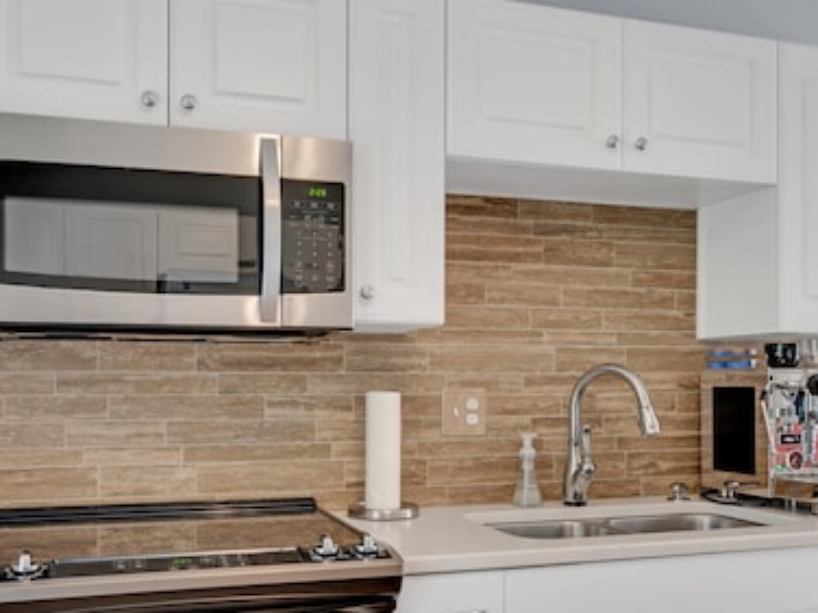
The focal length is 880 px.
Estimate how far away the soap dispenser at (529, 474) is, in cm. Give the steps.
Edges: (528, 431), (527, 507)
True size ≈ 20.6 cm
Size in the image = sqrt((528 - 527)^2 + (507 - 431)^2) = 76 px
Depth = focal length * true size / size in the image = 880 * 20.6 / 76 = 238.5 cm
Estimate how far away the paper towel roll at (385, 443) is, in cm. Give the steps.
Edges: (383, 391), (382, 511)
True size ≈ 30.0 cm
Size in the image = sqrt((383 - 382)^2 + (511 - 391)^2) = 120 px
Depth = focal length * true size / size in the image = 880 * 30.0 / 120 = 220.0 cm
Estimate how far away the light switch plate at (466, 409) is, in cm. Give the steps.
Edges: (462, 387), (462, 436)
True size ≈ 13.7 cm
Size in the image = 436 - 387 = 49 px
Depth = focal length * true size / size in the image = 880 * 13.7 / 49 = 246.0 cm
